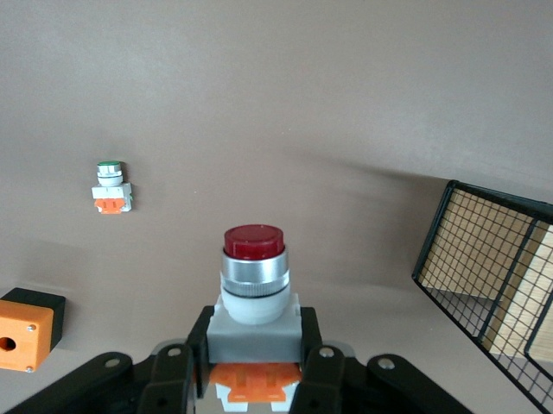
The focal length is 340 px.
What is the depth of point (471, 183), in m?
0.468
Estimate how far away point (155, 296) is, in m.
0.484
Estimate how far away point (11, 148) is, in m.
0.410
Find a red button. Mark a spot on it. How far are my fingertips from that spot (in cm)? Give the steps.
Where the fingertips would meet: at (258, 337), depth ≈ 16.4 cm
Red button: at (251, 241), depth ≈ 12.3 cm
Ahead = object depth - fingertip depth = 12.3 - 16.4 = -4.1 cm
Right of the fingertips ≈ 0.0 cm
Down from the fingertips ≈ -5.1 cm
Distance = √(ahead² + right² + down²) = √((-4.1)² + 0.0² + (-5.1)²) = 6.5 cm
